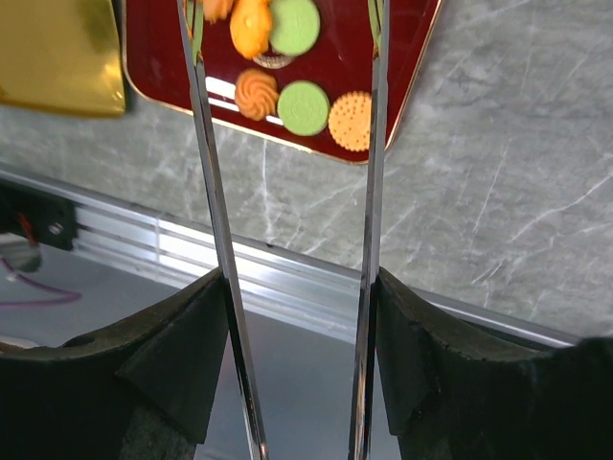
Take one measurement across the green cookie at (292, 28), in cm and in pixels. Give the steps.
Physical size ≈ 3.6 cm
Edges: (273, 28), (319, 28)
Size in the image = 319 − 273 = 46 px
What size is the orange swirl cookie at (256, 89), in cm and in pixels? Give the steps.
Physical size ≈ 4.0 cm
Edges: (256, 70), (256, 120)
Size in the image = 120 − 70 = 50 px
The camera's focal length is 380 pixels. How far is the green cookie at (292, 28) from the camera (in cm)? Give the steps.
Depth = focal length × physical size / size in the image = 380 × 3.6 / 46 = 29.7 cm
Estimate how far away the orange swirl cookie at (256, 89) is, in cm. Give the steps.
Depth = focal length × physical size / size in the image = 380 × 4.0 / 50 = 30.4 cm
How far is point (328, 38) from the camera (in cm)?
29.6
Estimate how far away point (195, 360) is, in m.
0.104
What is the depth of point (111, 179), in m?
0.407
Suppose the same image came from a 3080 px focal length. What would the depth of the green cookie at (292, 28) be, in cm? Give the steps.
Depth = focal length × physical size / size in the image = 3080 × 3.6 / 46 = 241.0 cm
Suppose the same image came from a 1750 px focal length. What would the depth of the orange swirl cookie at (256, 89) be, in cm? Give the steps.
Depth = focal length × physical size / size in the image = 1750 × 4.0 / 50 = 140.0 cm
